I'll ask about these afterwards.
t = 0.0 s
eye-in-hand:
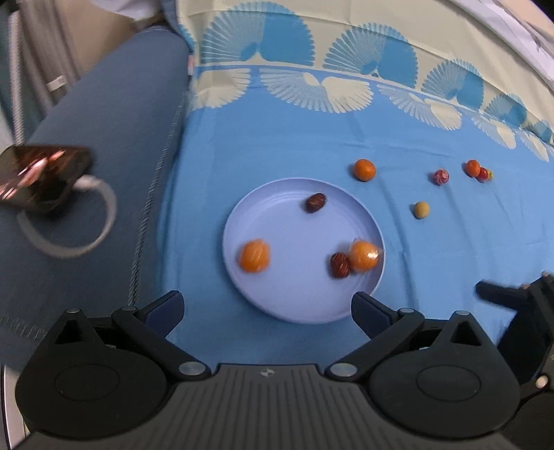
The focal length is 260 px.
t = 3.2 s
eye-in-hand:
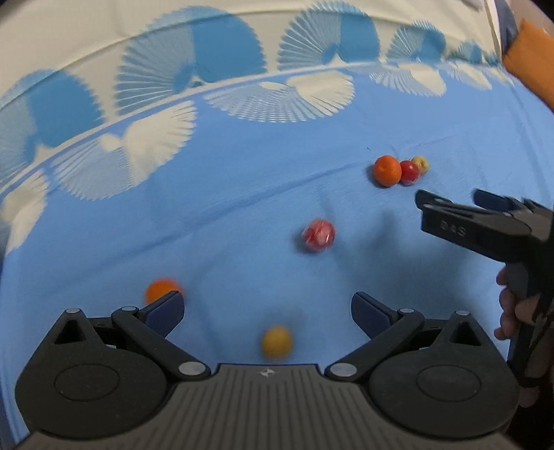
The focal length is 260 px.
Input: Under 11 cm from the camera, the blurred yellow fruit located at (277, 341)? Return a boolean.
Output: False
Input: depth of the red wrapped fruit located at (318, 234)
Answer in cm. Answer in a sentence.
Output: The camera is 23.4 cm from the red wrapped fruit located at (318, 234).
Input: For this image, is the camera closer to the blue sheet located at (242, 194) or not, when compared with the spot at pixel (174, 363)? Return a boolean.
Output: False
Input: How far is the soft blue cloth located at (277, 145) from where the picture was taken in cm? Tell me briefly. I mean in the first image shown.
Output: 43.5 cm.
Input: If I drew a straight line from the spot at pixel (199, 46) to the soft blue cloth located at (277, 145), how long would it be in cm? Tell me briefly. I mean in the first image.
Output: roughly 32.7 cm
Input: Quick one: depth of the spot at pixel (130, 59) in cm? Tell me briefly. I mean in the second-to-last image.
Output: The depth is 33.1 cm.
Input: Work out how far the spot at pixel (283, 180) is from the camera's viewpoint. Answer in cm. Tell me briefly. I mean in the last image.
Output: Around 30.1 cm.
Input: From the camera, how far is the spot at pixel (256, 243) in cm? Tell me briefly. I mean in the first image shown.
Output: About 29.5 cm from the camera.
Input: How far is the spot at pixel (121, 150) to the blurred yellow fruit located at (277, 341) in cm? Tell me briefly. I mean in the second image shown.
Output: They're about 36.8 cm apart.
